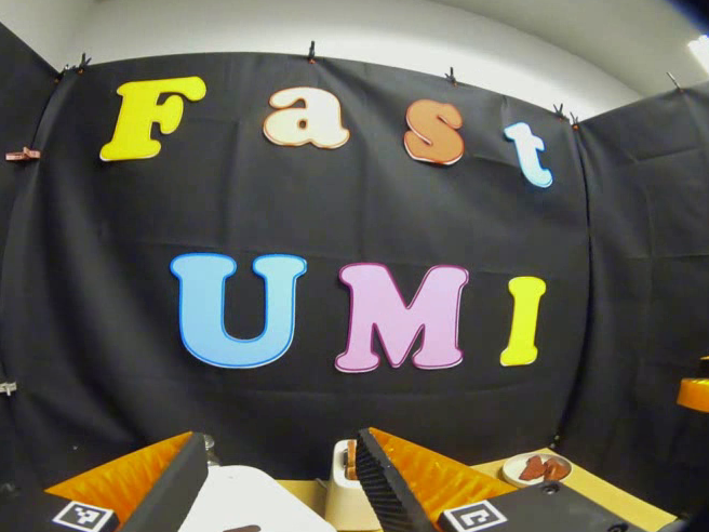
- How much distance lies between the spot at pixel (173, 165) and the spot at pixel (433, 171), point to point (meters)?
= 0.702
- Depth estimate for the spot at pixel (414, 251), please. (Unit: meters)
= 0.892
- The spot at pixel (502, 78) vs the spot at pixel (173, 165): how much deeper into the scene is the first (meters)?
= 0.244
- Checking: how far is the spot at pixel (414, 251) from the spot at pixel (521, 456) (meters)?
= 0.748
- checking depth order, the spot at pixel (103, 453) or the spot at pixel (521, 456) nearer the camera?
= spot at pixel (103, 453)
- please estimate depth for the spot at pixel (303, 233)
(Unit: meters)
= 0.839
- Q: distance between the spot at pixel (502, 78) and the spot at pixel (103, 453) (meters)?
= 1.880
